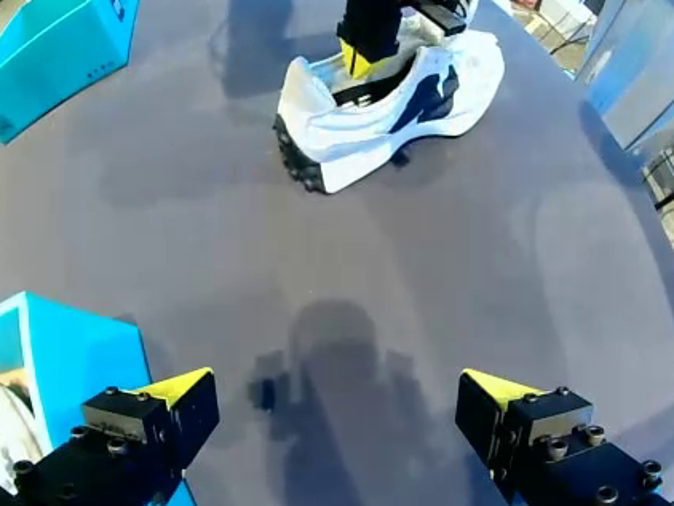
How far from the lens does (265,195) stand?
0.314m

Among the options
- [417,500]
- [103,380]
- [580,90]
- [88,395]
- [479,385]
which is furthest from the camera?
[580,90]

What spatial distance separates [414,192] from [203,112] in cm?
25.7

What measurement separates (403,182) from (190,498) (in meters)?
0.359

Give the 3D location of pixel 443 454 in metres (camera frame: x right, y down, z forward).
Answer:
(0.089, 0.170, 0.238)

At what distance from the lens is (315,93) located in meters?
0.229

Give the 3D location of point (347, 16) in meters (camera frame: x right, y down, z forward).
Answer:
(0.007, -0.174, 0.205)

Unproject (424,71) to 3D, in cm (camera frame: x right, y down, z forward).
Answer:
(7.3, -15.3, 24.8)

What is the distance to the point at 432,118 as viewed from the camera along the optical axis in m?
0.302

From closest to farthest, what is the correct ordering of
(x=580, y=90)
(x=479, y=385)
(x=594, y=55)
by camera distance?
(x=479, y=385) < (x=580, y=90) < (x=594, y=55)

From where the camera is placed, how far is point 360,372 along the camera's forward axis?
0.263 metres

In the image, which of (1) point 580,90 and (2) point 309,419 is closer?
(2) point 309,419

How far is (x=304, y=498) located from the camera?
22.7 cm

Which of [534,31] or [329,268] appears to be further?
[534,31]

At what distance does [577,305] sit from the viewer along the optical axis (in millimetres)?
275

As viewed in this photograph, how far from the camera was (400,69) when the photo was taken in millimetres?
302

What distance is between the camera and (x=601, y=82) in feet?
1.698

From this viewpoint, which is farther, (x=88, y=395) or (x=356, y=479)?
(x=356, y=479)

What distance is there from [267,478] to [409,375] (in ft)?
0.490

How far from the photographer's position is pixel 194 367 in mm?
263

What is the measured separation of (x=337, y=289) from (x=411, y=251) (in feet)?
0.241

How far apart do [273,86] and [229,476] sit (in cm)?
40.8

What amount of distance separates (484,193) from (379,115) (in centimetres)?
14.0
